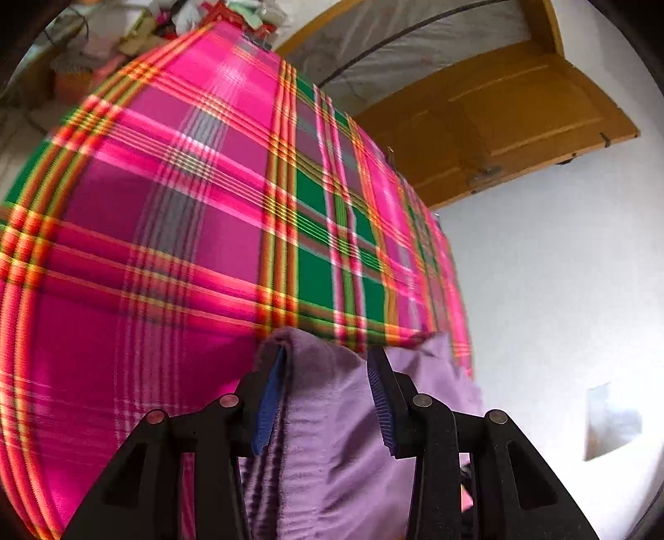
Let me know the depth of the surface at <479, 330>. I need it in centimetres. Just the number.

106.5

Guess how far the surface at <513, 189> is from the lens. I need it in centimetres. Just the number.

102.1

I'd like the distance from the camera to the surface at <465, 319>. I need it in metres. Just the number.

0.588

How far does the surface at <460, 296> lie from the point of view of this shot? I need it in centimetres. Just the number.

60.5

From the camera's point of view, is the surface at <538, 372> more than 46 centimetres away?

Yes.

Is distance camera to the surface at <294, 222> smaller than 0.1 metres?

No.

